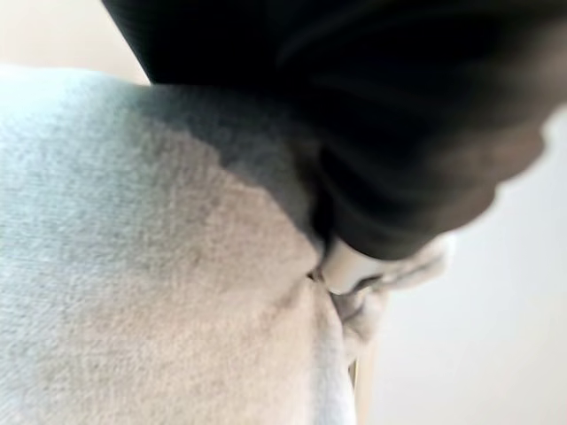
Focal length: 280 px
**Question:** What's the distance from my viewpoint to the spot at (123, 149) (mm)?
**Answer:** About 81 mm

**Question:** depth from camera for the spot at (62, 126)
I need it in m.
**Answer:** About 0.080 m

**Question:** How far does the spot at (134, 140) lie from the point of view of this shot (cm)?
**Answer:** About 8.1 cm

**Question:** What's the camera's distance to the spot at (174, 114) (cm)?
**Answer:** About 7.9 cm

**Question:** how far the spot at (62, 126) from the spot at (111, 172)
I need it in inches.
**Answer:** About 0.7 in

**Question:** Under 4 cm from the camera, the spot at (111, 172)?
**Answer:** No

